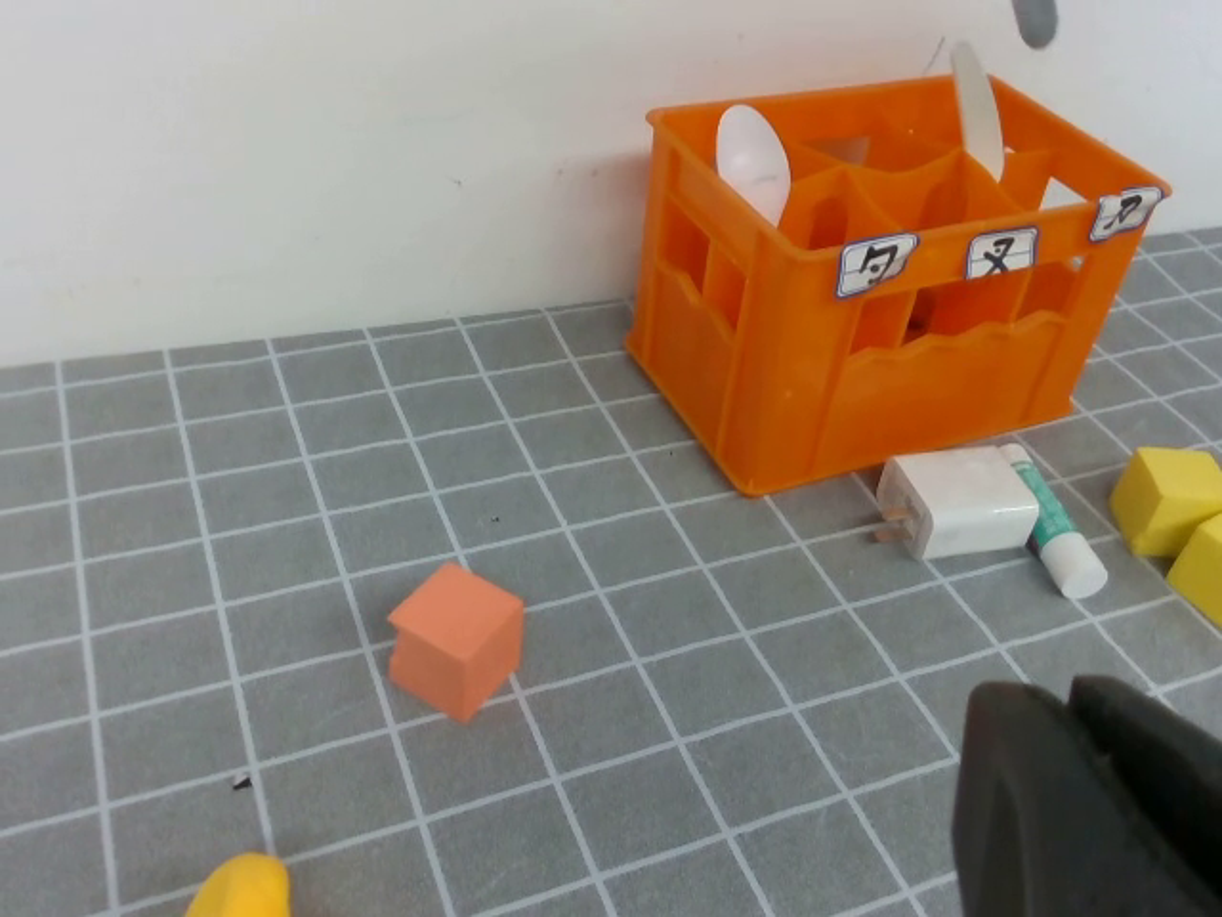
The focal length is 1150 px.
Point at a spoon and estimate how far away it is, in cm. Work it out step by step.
Location: (753, 163)
Opposite edges: (719, 124), (788, 193)
Apparent span = √((788 - 719)² + (193 - 124)²) = 98 px
Actual span ≈ 4.6 cm
Depth = focal length × actual span / apparent span = 1150 × 4.6 / 98 = 54.0 cm
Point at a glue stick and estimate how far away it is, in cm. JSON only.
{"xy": [1079, 574], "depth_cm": 49.4}
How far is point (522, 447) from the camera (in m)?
0.547
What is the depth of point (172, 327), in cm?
57.8
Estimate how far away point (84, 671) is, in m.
0.429
